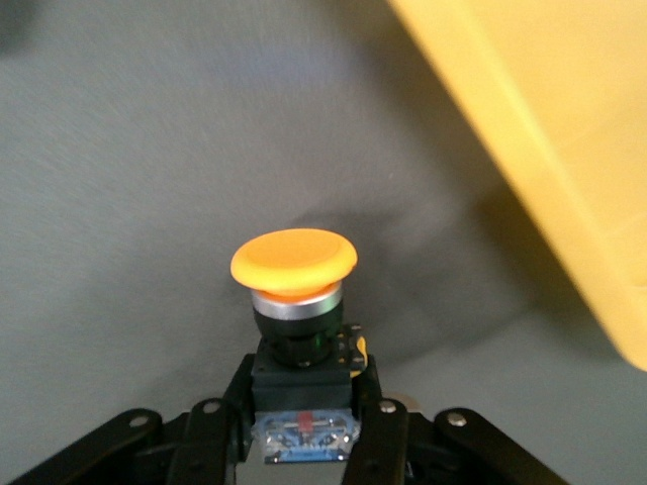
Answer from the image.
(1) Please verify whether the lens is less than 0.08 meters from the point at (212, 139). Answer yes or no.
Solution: No.
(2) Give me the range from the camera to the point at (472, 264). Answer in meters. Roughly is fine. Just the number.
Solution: 0.16
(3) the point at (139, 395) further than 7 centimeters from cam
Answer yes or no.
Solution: Yes.
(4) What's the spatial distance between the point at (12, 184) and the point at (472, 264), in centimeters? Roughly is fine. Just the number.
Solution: 18
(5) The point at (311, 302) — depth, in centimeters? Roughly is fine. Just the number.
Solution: 12
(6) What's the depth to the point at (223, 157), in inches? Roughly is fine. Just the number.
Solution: 6
